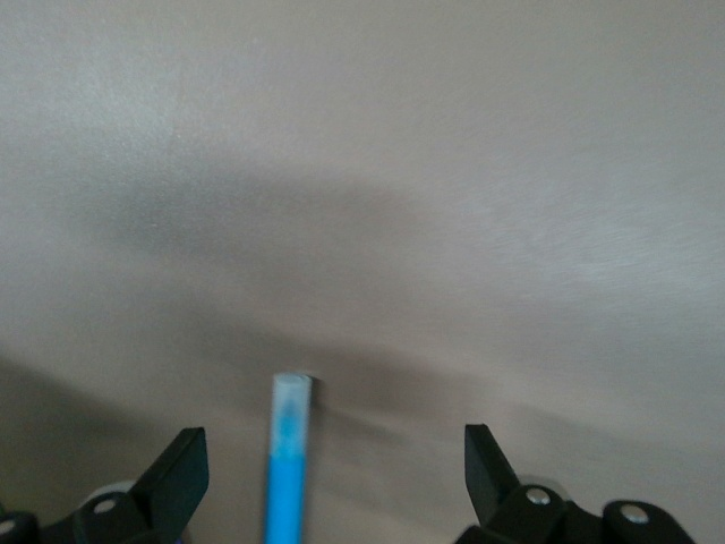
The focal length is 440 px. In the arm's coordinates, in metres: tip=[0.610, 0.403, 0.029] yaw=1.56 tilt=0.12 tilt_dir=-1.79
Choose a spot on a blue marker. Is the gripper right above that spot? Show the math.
Blue marker: pixel (290, 393)
Spot straight below the gripper: (348, 403)
Gap right in the picture ≈ -0.024 m
Gap up in the picture ≈ 0.006 m
Picture right, in the arm's axes = (cos(yaw), sin(yaw)) = (cos(1.56), sin(1.56)) = (0.011, 1.000)
Picture up, in the arm's axes = (-sin(yaw), cos(yaw)) = (-1.000, 0.011)
Move = gap right · picture right + gap up · picture up = -0.024 · (0.011, 1.000) + 0.006 · (-1.000, 0.011) = (-0.006, -0.024) m
Goal = tip + move = (0.610, 0.403) + (-0.006, -0.024) = (0.604, 0.379) m
Distance to move = √((-0.006)² + (-0.024)²) = 0.025 m
Lined up (within 0.02 m)? 0.025 ≥ 0.02, so no
